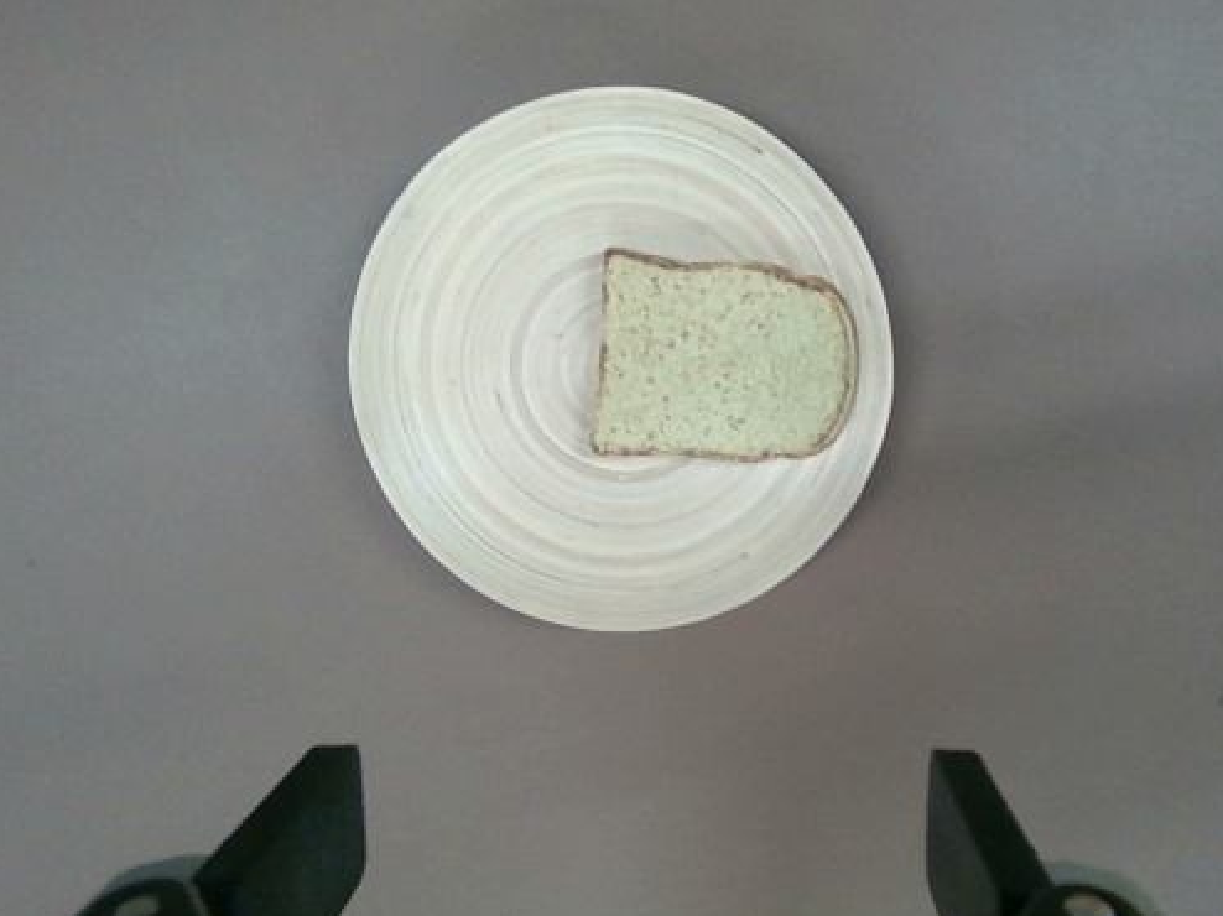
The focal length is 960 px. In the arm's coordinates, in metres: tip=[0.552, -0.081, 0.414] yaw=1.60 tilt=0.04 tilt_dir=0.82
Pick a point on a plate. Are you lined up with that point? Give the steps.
Plate: at (476, 315)
Where the gripper would land: (671, 472)
Offset right in the picture ≈ -0.109 m
Offset up in the picture ≈ 0.093 m
Picture right, in the arm's axes = (cos(yaw), sin(yaw)) = (cos(1.60), sin(1.60)) = (-0.029, 1.000)
Picture up, in the arm's axes = (-sin(yaw), cos(yaw)) = (-1.000, -0.029)
Move = offset right × picture right + offset up × picture up = -0.109 × (-0.029, 1.000) + 0.093 × (-1.000, -0.029) = (-0.090, -0.112) m
New position = tip + move = (0.552, -0.081) + (-0.090, -0.112) = (0.462, -0.193) m
Length of the move = √((-0.090)² + (-0.112)²) = 0.144 m
Lined up (within 0.02 m)? 0.144 ≥ 0.02, so no
